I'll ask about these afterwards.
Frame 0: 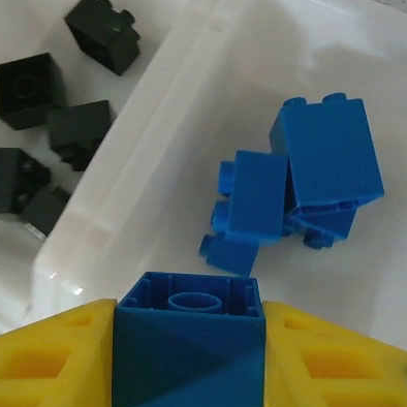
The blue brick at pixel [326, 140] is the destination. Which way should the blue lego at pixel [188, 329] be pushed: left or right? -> Right
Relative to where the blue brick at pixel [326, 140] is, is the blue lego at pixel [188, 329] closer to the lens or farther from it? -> Closer
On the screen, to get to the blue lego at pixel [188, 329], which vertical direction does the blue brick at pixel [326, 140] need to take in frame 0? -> Down
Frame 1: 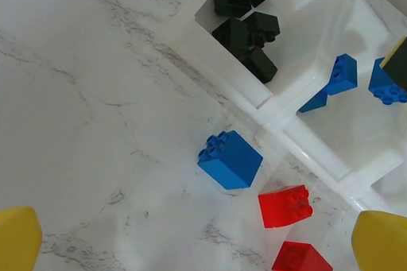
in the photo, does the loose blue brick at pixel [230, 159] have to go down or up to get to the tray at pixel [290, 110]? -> Up
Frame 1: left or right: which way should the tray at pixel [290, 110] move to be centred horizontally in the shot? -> Left
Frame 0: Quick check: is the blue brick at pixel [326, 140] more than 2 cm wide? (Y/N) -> Y
